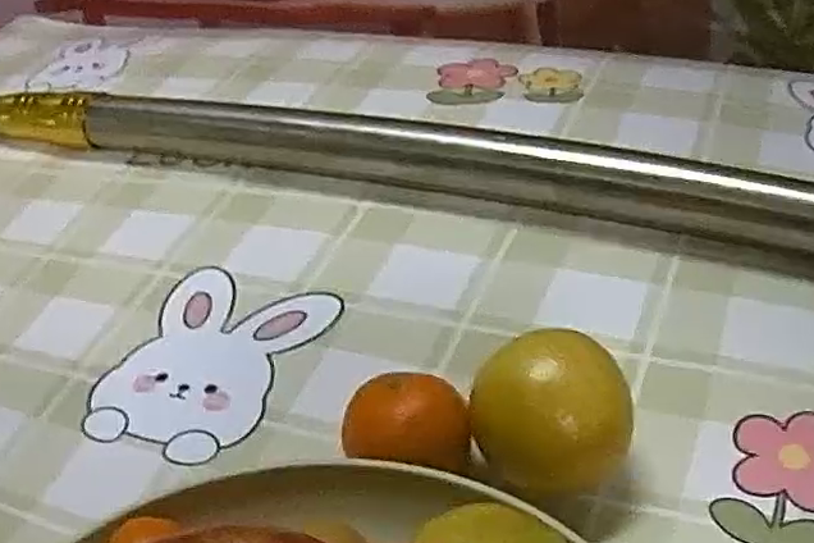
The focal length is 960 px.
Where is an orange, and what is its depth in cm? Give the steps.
Pixel: (402, 413)
Edge pixels: (346, 408), (469, 427)
Apparent span = sqrt((469 - 346)^2 + (427 - 408)^2) = 124 px
Actual span: about 3.7 cm
Depth = focal length * actual span / apparent span = 960 * 3.7 / 124 = 28.6 cm
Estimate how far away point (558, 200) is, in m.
0.37
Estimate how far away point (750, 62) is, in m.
0.64
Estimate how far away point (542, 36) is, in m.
0.69
